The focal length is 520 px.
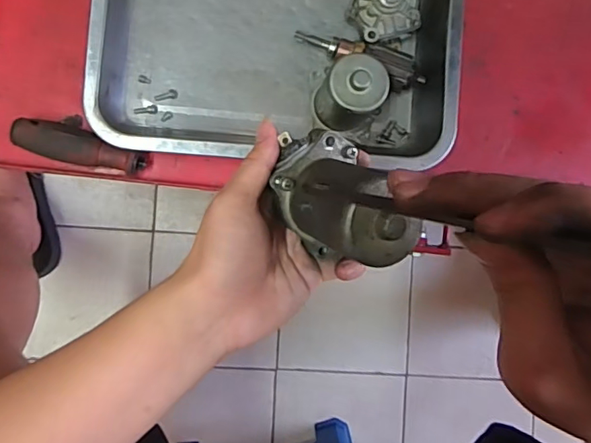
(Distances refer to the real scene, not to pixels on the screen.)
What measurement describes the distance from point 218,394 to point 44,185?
1.340 feet

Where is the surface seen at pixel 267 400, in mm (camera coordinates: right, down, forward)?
(-43, 270, 805)

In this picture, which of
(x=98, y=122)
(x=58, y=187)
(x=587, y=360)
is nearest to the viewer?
(x=587, y=360)

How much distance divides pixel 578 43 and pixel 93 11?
44.4 centimetres

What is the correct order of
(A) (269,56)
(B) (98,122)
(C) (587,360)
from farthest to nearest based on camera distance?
(A) (269,56) > (B) (98,122) > (C) (587,360)

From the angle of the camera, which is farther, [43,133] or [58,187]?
[58,187]

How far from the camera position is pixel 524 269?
194 mm

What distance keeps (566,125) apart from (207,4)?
1.166ft

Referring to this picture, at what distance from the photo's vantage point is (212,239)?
288 millimetres

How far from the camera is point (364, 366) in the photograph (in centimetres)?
82.7

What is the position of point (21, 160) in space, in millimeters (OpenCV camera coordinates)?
(-248, -55, 453)

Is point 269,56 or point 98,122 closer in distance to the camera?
point 98,122

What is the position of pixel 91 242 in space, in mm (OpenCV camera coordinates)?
(-304, 31, 760)

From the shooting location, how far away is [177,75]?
1.507ft

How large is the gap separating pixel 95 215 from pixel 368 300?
436mm

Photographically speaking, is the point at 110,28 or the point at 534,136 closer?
the point at 110,28

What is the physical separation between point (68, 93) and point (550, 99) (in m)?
0.449

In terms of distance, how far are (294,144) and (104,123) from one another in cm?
18.2

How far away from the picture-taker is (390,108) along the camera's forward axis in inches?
19.07

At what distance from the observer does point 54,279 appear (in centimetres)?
73.6

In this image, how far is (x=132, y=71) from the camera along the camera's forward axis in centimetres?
44.8

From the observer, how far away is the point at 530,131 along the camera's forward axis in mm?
504

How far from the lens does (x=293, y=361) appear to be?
811 mm
